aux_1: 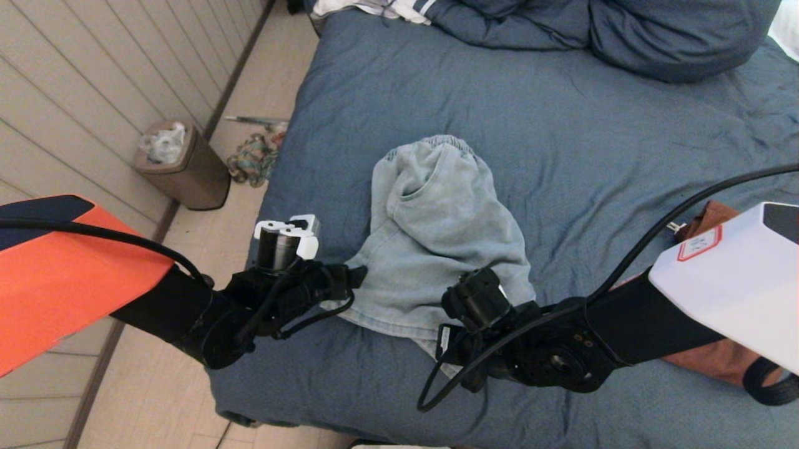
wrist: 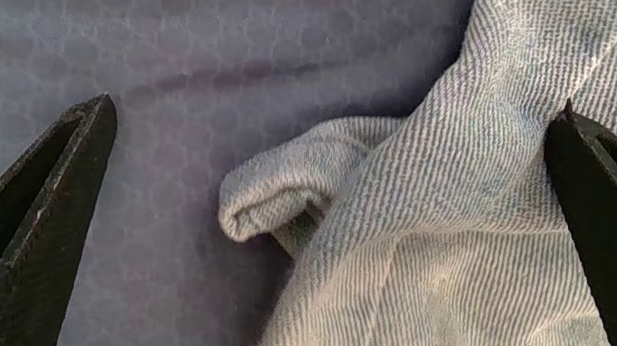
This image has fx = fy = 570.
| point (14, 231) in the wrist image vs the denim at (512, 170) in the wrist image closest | Point (14, 231) in the wrist image. |
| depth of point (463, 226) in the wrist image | 12.3 cm. |
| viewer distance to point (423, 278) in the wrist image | 13.4 cm. |
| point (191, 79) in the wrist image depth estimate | 12.7 cm. |
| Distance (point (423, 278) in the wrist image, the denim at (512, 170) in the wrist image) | 3.3 cm. |
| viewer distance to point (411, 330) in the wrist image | 13.5 cm. |
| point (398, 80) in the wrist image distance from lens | 14.2 cm. |
